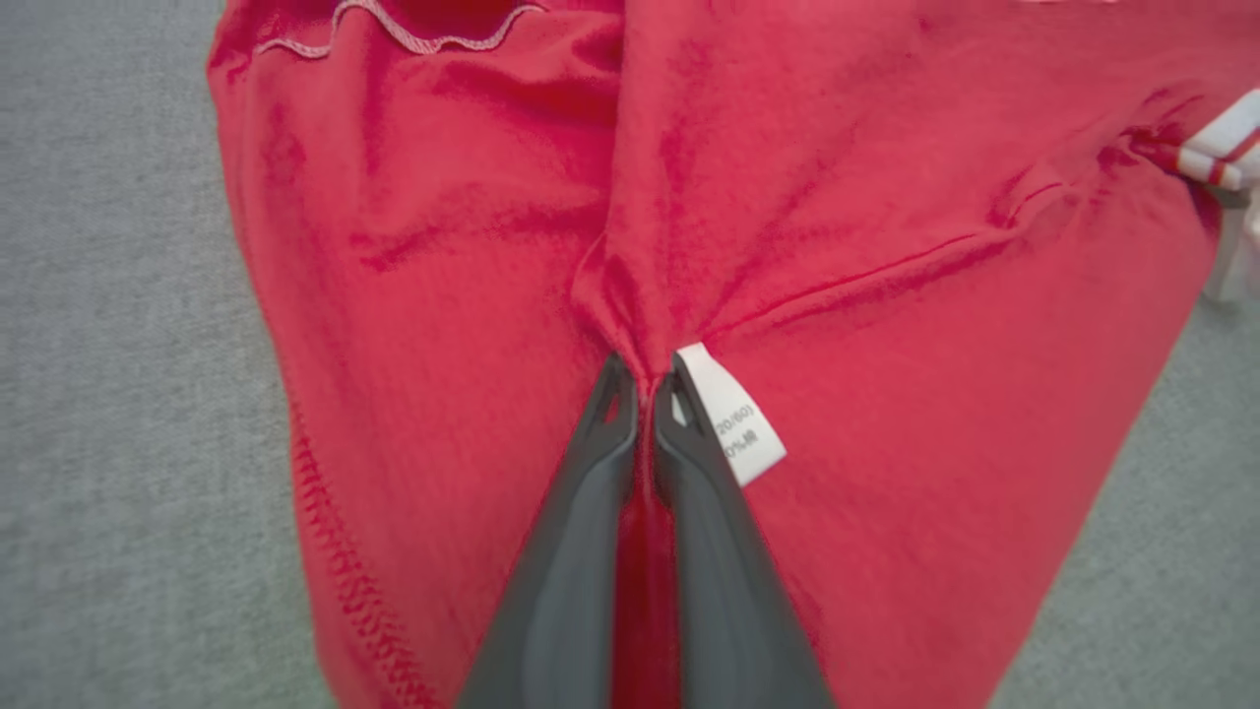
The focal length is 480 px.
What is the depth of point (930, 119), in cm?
14.1
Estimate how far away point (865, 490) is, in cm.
10.2
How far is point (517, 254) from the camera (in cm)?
11.5
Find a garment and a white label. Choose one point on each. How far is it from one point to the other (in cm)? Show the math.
Garment: at (850, 190), depth ≈ 13.0 cm
White label: at (754, 449), depth ≈ 10.0 cm
Gap across the image ≈ 7.2 cm
Depth gap = 13.0 − 10.0 = 3.0 cm
Total distance = √(gap across the image² + depth gap²) = √(7.2² + 3.0²) = 7.8 cm
